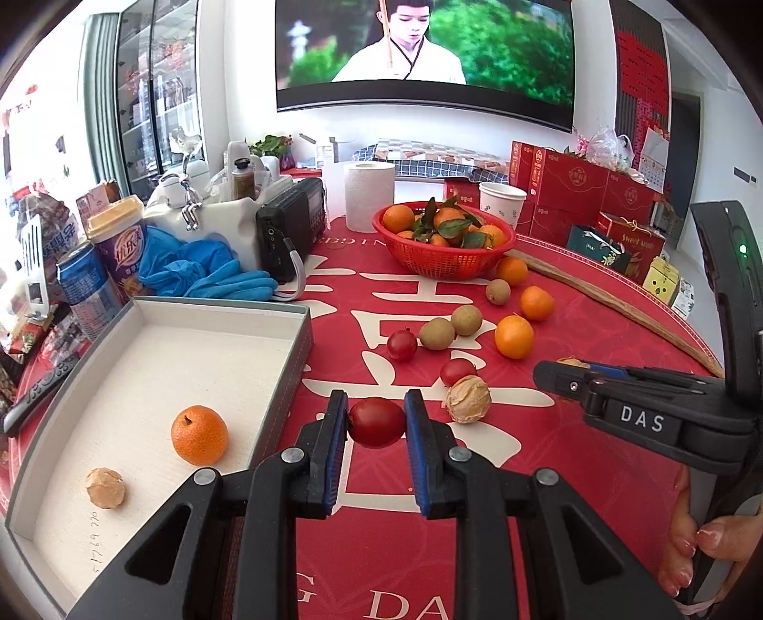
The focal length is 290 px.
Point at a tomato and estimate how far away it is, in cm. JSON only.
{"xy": [375, 420], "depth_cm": 10.6}
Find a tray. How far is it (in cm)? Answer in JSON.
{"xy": [168, 356], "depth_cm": 21.9}
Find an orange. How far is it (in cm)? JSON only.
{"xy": [200, 431], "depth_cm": 13.8}
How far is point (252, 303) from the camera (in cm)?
22.3
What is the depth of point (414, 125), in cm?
148.0
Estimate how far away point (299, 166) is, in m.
1.68
